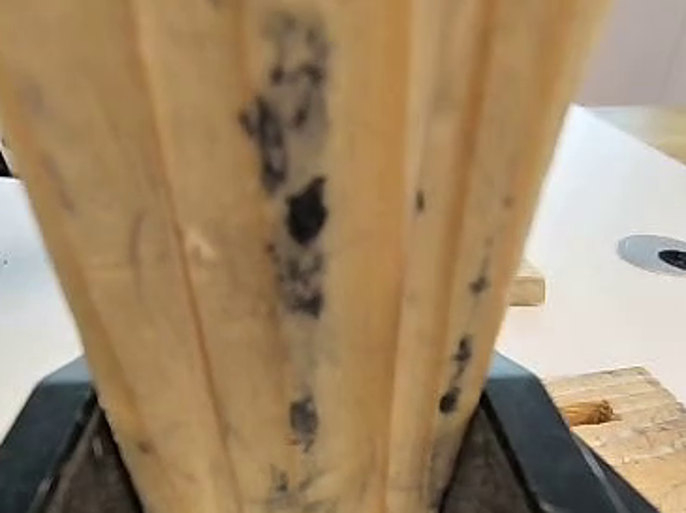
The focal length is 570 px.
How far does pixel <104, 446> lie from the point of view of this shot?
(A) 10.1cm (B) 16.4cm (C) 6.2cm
C
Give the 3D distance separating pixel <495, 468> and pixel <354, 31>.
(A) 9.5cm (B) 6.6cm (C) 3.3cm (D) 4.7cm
D
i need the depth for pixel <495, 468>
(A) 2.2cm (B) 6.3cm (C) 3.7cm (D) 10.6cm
B
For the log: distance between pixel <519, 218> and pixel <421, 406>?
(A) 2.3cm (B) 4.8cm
A
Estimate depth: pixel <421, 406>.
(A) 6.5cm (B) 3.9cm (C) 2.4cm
A
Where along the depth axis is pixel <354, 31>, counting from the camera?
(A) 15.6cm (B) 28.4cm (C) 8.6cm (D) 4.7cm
D
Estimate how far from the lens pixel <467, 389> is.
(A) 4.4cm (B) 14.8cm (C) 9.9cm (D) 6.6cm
D
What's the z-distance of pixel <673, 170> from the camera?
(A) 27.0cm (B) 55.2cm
B
